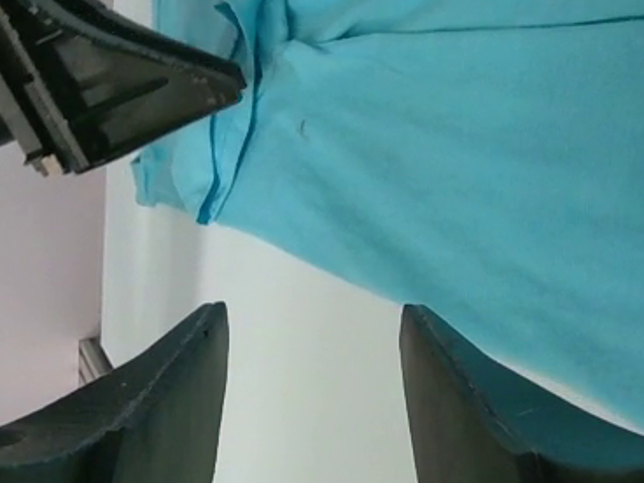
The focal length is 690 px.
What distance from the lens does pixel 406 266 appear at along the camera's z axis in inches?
12.00

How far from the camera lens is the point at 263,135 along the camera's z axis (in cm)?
39.1

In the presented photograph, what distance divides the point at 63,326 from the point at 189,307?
35.3 cm

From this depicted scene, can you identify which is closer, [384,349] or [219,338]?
[219,338]

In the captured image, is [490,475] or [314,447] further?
[314,447]

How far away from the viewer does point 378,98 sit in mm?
310

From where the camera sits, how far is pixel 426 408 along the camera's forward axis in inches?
4.70

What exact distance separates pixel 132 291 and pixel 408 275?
1.408 ft

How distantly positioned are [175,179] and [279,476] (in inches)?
8.46

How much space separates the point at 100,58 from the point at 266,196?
5.10 inches

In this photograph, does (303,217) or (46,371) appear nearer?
(303,217)

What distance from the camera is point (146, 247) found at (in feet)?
2.03

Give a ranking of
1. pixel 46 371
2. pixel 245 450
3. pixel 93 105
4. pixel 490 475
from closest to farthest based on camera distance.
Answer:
1. pixel 490 475
2. pixel 93 105
3. pixel 245 450
4. pixel 46 371

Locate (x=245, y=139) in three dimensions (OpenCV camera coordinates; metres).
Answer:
(-0.044, -0.062, 0.401)

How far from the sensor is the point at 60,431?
0.250 ft

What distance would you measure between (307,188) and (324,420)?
0.13m

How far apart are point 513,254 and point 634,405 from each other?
0.220 feet

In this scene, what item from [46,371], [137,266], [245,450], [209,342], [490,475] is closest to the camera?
[490,475]

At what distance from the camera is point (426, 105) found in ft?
0.94

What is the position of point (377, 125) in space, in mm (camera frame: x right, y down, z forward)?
(27, -55, 314)

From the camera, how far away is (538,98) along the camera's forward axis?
9.38 inches

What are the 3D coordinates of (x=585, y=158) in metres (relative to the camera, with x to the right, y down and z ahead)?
(0.089, -0.028, 0.225)

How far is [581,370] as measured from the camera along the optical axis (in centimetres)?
23.2
